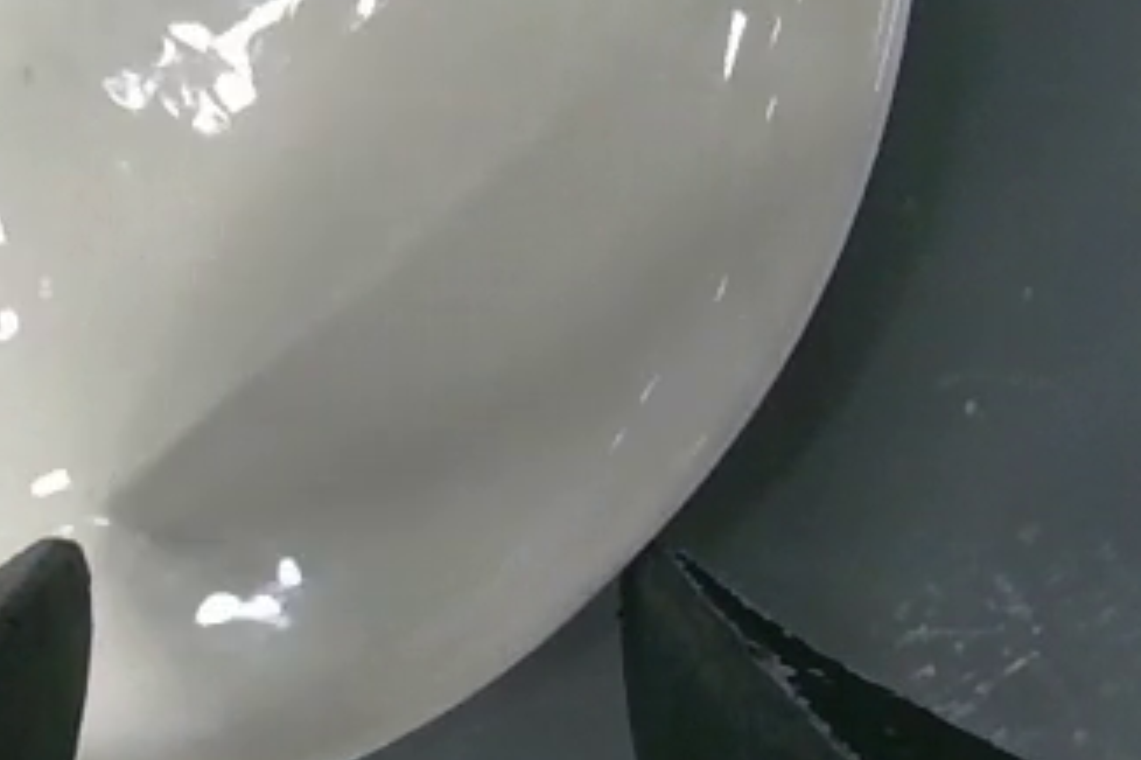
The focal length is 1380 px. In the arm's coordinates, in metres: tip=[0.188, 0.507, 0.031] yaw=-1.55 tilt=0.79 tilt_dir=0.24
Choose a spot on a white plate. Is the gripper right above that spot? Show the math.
White plate: at (253, 117)
Where the gripper would land: (358, 564)
Gap right in the image ≈ -0.011 m
Gap up in the image ≈ 0.048 m
Image right, in the arm's axes = (cos(yaw), sin(yaw)) = (cos(-1.55), sin(-1.55)) = (0.021, -1.000)
Image up, in the arm's axes = (-sin(yaw), cos(yaw)) = (1.000, 0.021)
Move = gap right × image right + gap up × image up = -0.011 × (0.021, -1.000) + 0.048 × (1.000, 0.021) = (0.048, 0.012) m
Target = tip + move = (0.188, 0.507) + (0.048, 0.012) = (0.236, 0.519) m
Length of the move = √(0.048² + 0.012²) = 0.049 m
Lined up (within 0.02 m)? 0.049 ≥ 0.02, so no
